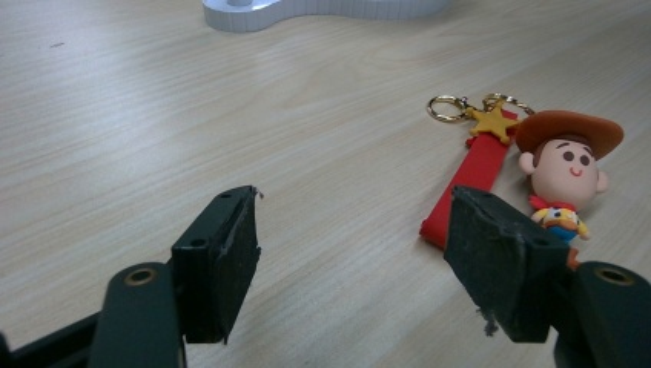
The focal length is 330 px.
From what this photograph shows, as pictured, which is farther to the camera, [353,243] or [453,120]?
[453,120]

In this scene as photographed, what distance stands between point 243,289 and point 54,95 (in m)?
0.191

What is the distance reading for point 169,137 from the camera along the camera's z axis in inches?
6.78

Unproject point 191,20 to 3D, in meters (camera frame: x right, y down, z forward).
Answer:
(-0.109, -0.133, 0.268)

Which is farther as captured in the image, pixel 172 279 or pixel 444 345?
pixel 444 345

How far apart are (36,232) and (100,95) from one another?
96 millimetres

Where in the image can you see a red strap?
(470, 181)

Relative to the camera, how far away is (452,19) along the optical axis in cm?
29.3

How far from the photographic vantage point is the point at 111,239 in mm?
130

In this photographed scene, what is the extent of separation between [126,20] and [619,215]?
0.345 metres

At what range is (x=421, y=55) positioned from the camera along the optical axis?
0.245 m

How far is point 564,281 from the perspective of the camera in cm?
6.5

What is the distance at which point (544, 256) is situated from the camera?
0.064 metres

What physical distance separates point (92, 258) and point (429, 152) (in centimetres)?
15.6

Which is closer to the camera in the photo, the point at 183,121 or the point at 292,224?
the point at 292,224

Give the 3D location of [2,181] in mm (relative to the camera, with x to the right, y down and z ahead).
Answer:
(-144, -1, 147)

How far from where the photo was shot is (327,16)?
28.4cm

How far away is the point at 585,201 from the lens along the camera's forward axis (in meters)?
0.135
